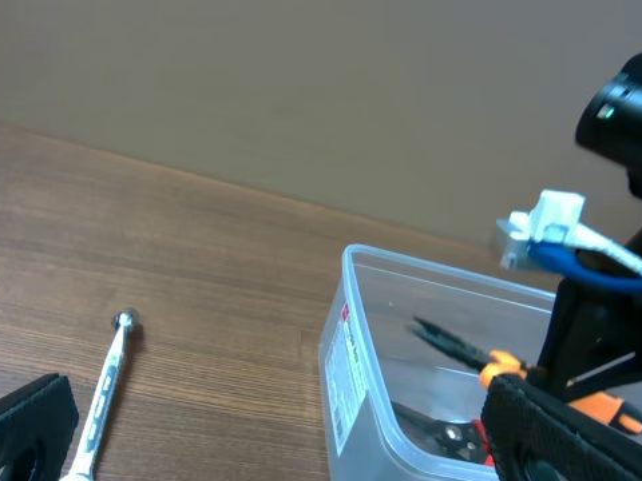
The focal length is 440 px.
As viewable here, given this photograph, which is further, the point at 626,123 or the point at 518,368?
the point at 518,368

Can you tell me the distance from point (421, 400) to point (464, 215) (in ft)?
1.21

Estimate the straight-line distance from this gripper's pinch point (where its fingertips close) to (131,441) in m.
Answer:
0.20

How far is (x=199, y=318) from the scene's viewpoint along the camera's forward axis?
354mm

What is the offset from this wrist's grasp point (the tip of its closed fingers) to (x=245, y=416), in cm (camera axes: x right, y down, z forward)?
(-4.2, 8.5, 19.5)

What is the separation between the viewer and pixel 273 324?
0.38m

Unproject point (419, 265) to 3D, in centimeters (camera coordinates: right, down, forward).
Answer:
(7.7, 2.0, 35.3)

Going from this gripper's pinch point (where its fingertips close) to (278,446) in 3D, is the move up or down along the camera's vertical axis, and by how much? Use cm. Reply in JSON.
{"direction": "down", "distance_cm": 10.0}

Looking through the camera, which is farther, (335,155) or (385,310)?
(335,155)

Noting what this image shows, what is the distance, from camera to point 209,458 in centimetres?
25.5

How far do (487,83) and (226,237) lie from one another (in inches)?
14.95

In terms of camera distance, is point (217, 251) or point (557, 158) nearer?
point (217, 251)

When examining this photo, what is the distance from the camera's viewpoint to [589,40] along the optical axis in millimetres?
550

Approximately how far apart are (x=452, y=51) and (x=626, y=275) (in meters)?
0.38

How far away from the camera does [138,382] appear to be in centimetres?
28.1

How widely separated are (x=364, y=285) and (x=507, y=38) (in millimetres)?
387

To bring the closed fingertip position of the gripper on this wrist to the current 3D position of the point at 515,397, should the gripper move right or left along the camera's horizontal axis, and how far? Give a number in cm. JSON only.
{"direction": "right", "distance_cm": 4.7}

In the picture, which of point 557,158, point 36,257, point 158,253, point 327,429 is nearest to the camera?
point 327,429

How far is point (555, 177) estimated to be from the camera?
2.109ft

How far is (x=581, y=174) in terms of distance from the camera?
0.64m

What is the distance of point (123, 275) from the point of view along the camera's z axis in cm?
36.7

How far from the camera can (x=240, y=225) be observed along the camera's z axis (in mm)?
509

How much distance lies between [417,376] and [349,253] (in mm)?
140

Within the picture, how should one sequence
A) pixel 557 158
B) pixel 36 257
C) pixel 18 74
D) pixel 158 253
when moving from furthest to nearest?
pixel 557 158 → pixel 18 74 → pixel 158 253 → pixel 36 257

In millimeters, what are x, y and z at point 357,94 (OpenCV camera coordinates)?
(45, -186, 558)

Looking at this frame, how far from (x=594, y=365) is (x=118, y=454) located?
0.29 m

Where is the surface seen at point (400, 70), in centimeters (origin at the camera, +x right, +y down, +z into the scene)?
(9.7, -21.1, 54.7)
